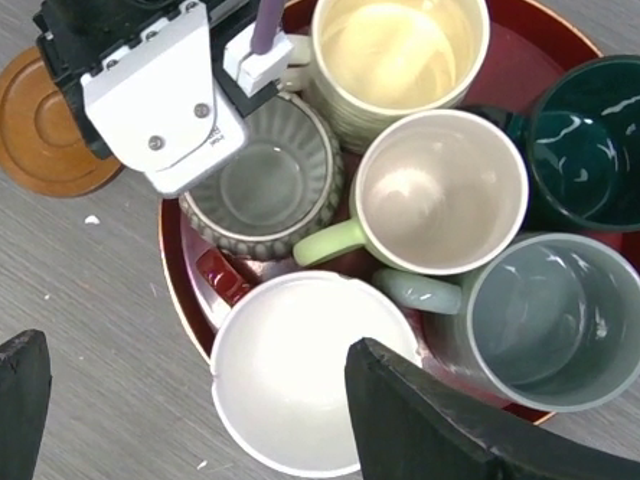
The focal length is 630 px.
Of point column 565, row 234 and point column 391, row 104, which sits deeper in the scene?
(a) point column 565, row 234
(b) point column 391, row 104
Answer: b
Of point column 355, row 453 and the red tray at column 173, row 270, which sits deeper in the scene?
(a) the red tray at column 173, row 270
(b) point column 355, row 453
Answer: a
Of point column 94, row 218 and the white-inside cup at column 313, row 374, which sits deeper in the scene?
(a) the white-inside cup at column 313, row 374
(b) point column 94, row 218
Answer: b
